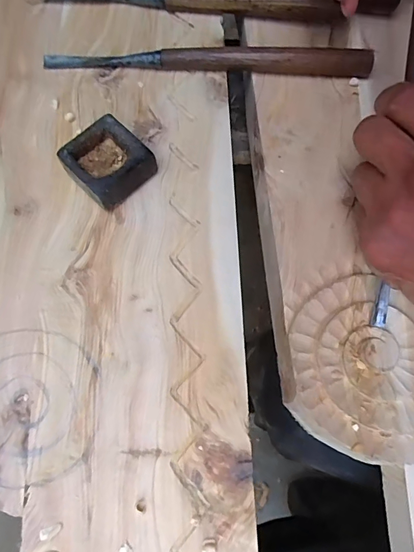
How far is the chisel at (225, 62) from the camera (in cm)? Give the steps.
Edge pixels: (43, 62), (373, 62)
Physical size ≈ 25.1 cm
Apparent size = 373 − 43 = 330 px
Focal length ≈ 410 px
Depth = focal length × physical size / apparent size = 410 × 25.1 / 330 = 31.2 cm
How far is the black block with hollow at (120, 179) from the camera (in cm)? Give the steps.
Edge pixels: (83, 131), (135, 191)
Physical size ≈ 5.4 cm
Apparent size = √((135 − 83)² + (191 − 131)²) = 79 px
Depth = focal length × physical size / apparent size = 410 × 5.4 / 79 = 28.0 cm
